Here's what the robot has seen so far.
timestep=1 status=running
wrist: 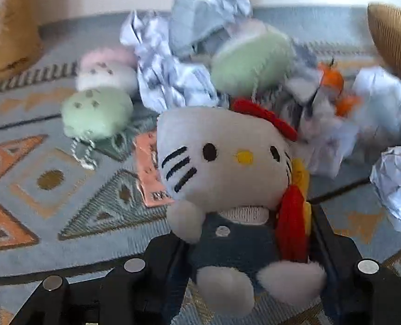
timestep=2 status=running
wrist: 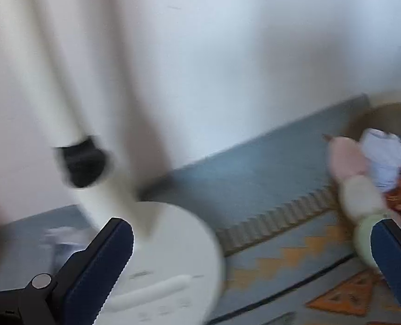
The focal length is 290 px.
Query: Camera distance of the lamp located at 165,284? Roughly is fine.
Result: around 10 inches
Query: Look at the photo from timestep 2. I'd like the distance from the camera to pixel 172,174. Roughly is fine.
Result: around 13 inches
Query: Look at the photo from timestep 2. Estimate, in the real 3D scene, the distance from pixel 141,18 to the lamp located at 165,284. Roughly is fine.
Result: around 9 inches
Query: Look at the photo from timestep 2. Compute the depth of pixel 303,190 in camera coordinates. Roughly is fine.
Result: around 13 inches
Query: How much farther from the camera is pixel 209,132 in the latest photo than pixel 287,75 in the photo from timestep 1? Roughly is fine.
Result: 6 inches
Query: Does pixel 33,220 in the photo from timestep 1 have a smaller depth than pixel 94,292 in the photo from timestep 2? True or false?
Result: false
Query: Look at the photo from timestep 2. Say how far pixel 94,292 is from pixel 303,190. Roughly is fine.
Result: around 12 inches
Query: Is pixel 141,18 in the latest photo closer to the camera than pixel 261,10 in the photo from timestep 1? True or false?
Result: true
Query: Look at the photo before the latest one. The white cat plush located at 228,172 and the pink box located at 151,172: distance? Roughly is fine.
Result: around 3 inches
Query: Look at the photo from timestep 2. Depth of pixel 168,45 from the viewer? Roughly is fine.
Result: around 9 inches
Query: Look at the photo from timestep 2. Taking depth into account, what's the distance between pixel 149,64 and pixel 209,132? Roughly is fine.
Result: around 4 inches
